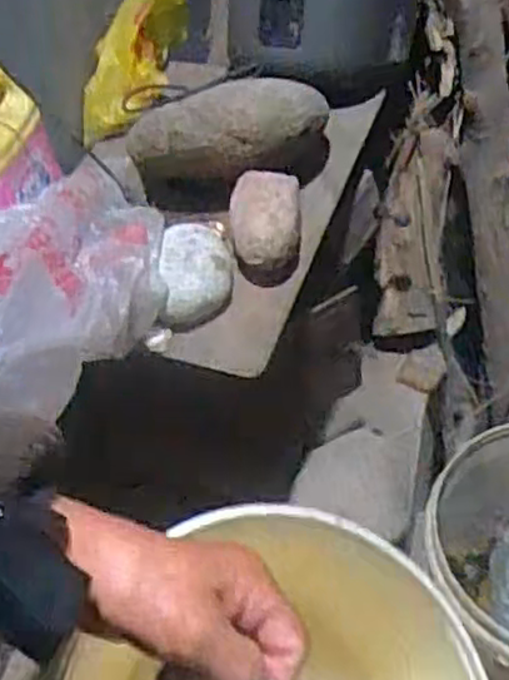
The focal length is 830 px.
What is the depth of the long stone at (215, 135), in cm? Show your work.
Endpoints: (127, 151), (330, 110)
Actual size ~ 25.3 cm
Apparent size = sqrt((330 - 127)**2 + (151 - 110)**2) = 207 px
Depth = focal length * actual size / apparent size = 830 * 25.3 / 207 = 101.4 cm
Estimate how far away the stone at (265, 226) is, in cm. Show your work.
Endpoints: (264, 170), (264, 270)
Actual size ~ 11.5 cm
Apparent size = 270 - 170 = 100 px
Depth = focal length * actual size / apparent size = 830 * 11.5 / 100 = 95.5 cm
